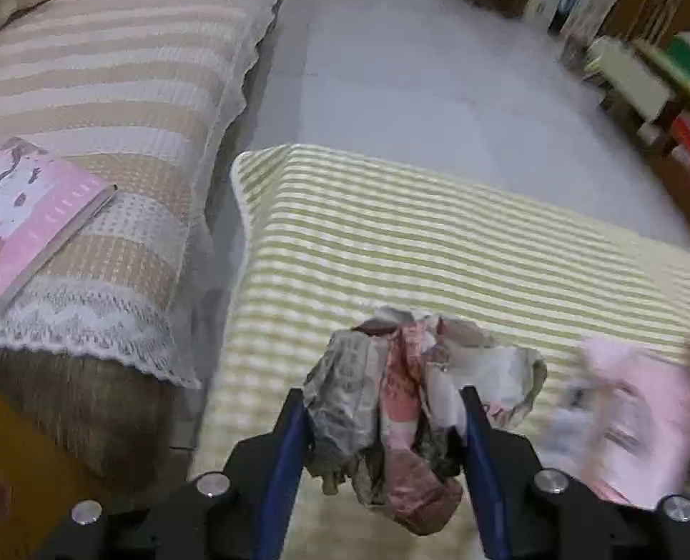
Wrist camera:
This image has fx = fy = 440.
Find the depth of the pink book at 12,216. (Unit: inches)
11.5 inches
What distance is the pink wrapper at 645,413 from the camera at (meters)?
0.151 meters
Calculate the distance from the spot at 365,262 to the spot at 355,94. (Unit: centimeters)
121.1 centimeters
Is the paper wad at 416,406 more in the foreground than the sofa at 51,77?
yes
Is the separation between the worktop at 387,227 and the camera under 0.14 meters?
no
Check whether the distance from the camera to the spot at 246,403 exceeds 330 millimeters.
no
